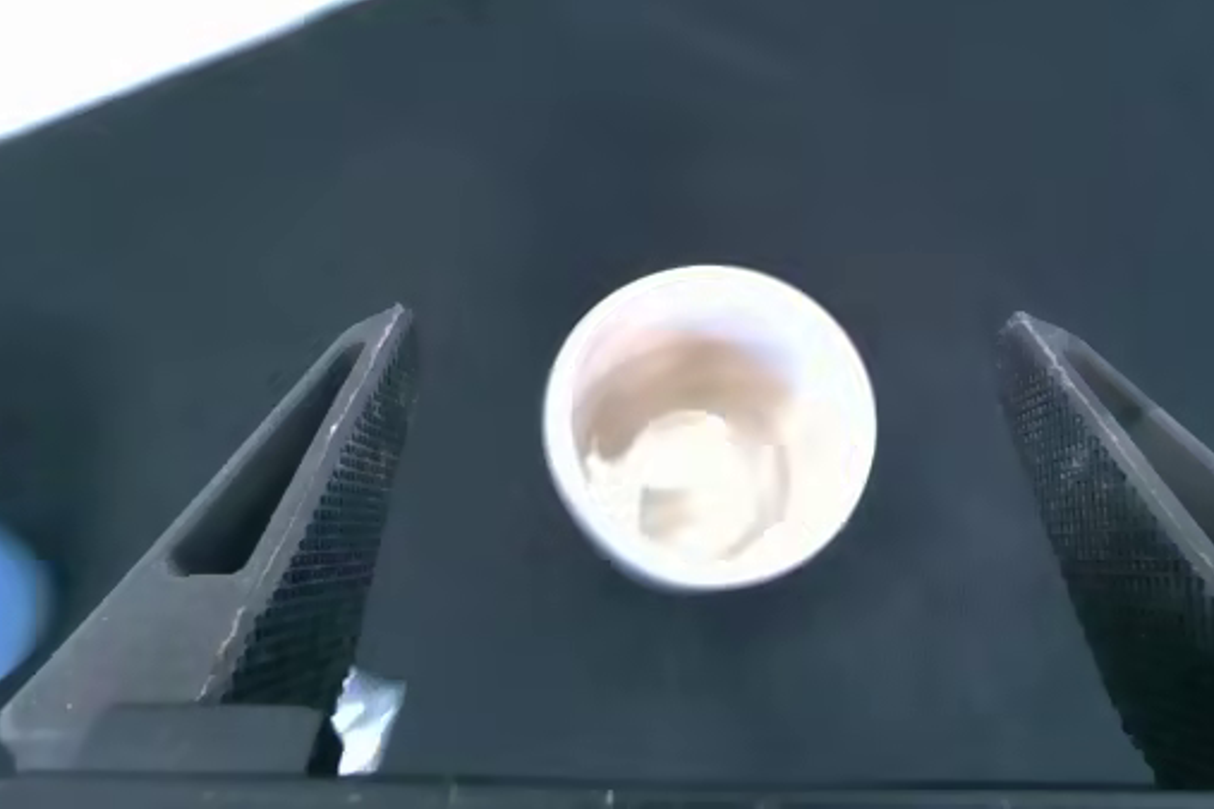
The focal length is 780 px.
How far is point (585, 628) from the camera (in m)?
0.253
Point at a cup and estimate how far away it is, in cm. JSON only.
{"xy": [688, 441], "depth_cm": 26.0}
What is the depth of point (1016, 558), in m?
0.263
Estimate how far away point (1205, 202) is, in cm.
31.7
